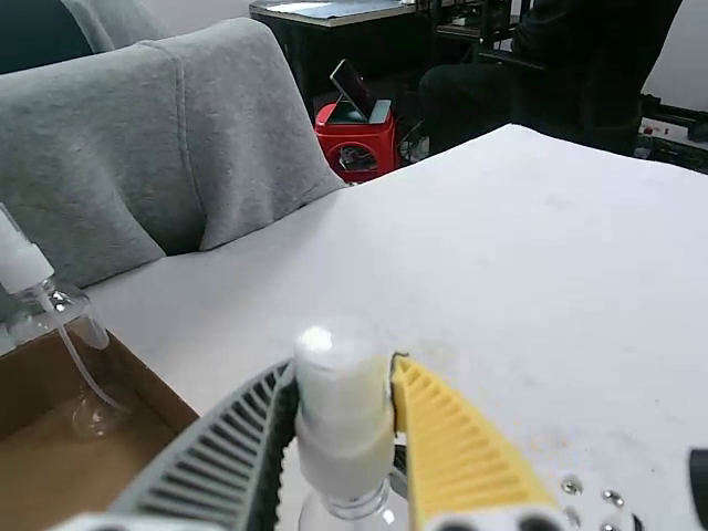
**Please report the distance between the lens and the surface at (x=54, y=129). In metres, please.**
0.391 m

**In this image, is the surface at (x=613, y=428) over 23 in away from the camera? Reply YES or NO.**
NO

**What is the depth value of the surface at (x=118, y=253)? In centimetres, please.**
48.3 cm

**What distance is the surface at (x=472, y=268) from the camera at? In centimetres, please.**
44.2 cm

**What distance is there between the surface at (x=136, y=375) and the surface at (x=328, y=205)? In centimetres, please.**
27.6 cm

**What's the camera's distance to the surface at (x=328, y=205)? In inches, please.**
21.7 in

